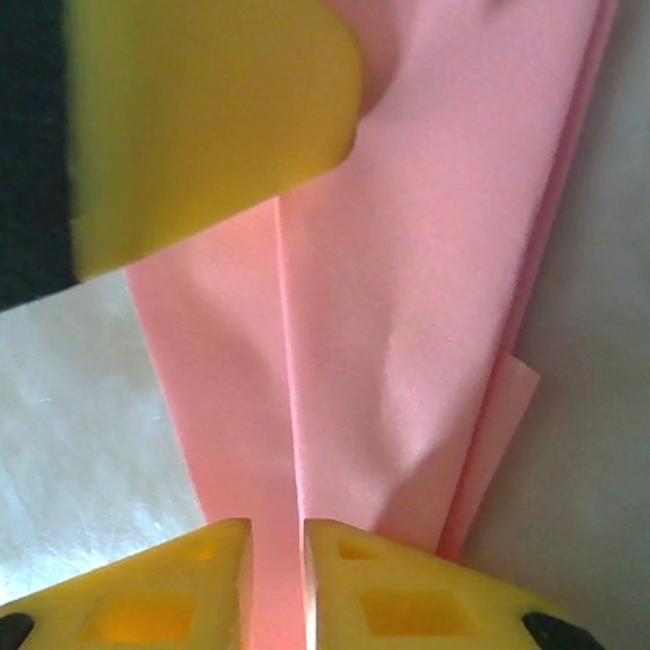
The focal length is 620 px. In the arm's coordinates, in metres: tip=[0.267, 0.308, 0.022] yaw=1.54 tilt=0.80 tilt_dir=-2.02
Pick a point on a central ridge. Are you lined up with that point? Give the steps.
Central ridge: at (403, 277)
Going straight down, the gripper lands at: (322, 526)
Gap right in the image ≈ 0.014 m
Gap up in the image ≈ 0.041 m
Image right, in the arm's axes = (cos(yaw), sin(yaw)) = (cos(1.54), sin(1.54)) = (0.031, 1.000)
Image up, in the arm's axes = (-sin(yaw), cos(yaw)) = (-1.000, 0.031)
Move = gap right × image right + gap up × image up = 0.014 × (0.031, 1.000) + 0.041 × (-1.000, 0.031) = (-0.041, 0.015) m
New position = tip + move = (0.267, 0.308) + (-0.041, 0.015) = (0.226, 0.323) m
Length of the move = √((-0.041)² + 0.015²) = 0.044 m
Lined up (within 0.02 m)? 0.044 ≥ 0.02, so no
